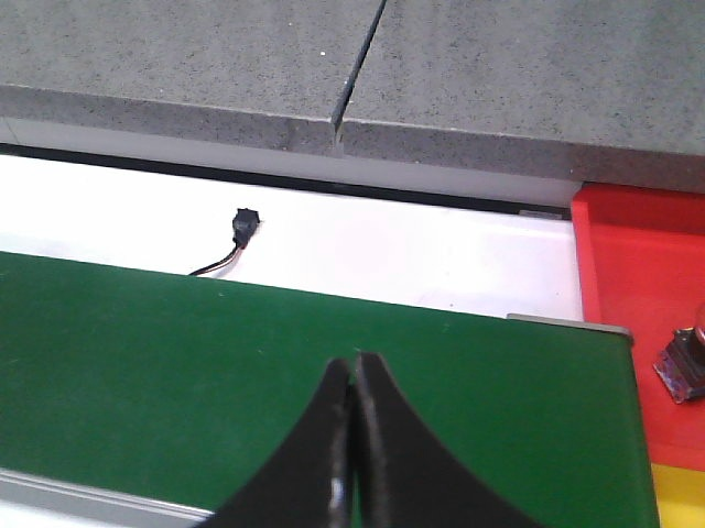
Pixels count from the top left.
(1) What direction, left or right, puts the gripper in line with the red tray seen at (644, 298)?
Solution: right
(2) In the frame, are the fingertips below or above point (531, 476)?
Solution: above
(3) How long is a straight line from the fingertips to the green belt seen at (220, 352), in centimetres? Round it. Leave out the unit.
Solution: 25
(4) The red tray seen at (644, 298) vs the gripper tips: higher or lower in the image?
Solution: higher
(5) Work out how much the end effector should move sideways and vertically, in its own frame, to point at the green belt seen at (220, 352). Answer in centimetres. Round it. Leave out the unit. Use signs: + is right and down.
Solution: -9, 11
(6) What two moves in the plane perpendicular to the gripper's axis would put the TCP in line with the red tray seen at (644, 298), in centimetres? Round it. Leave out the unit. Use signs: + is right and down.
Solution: 24, 12
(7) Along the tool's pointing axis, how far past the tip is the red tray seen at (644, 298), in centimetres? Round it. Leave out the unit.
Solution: 31
